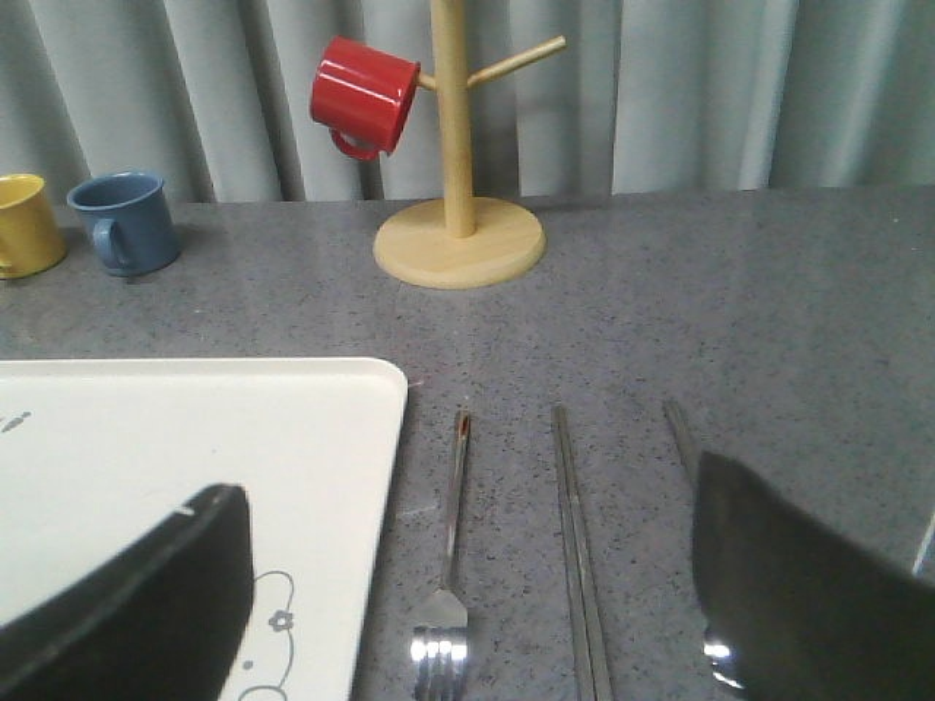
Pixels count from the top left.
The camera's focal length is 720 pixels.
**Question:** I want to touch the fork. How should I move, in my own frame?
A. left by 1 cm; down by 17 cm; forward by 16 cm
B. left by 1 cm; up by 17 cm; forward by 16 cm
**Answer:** A. left by 1 cm; down by 17 cm; forward by 16 cm

